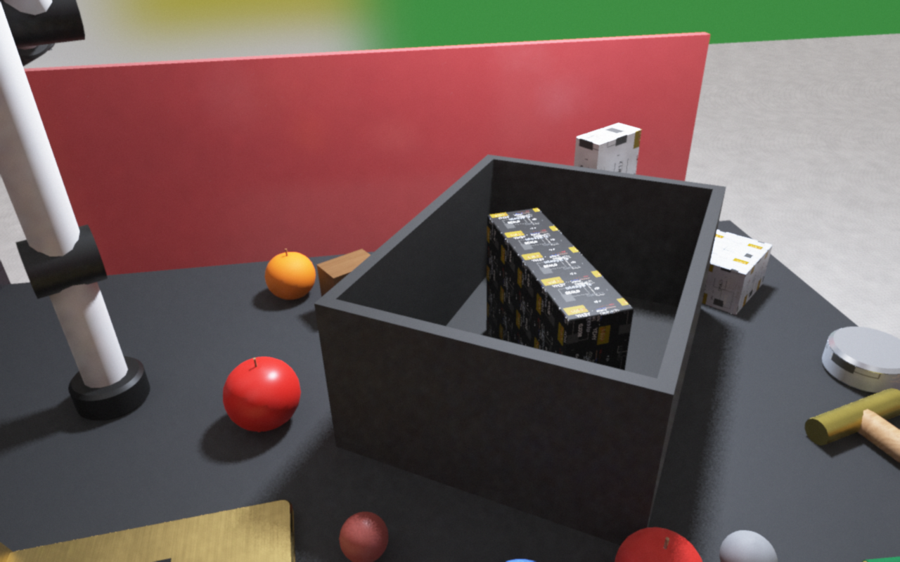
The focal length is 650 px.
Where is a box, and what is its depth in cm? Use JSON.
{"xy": [551, 293], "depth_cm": 58.5}
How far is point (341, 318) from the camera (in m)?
0.556
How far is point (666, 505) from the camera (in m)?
0.577
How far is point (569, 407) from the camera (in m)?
0.495
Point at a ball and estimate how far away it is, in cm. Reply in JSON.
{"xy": [363, 537], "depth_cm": 51.4}
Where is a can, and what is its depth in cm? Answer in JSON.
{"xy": [863, 359], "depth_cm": 69.3}
